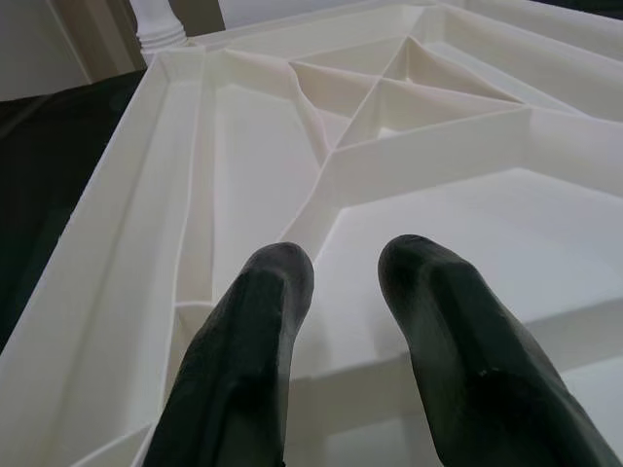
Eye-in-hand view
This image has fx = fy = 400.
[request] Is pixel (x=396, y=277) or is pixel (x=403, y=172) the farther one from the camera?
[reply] Pixel (x=403, y=172).
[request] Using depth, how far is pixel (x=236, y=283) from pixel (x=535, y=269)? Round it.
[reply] 11 cm.
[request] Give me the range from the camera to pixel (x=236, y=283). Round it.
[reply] 7 cm.
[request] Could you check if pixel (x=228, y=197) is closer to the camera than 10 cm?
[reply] No.
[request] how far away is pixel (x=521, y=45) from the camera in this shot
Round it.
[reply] 28 cm.
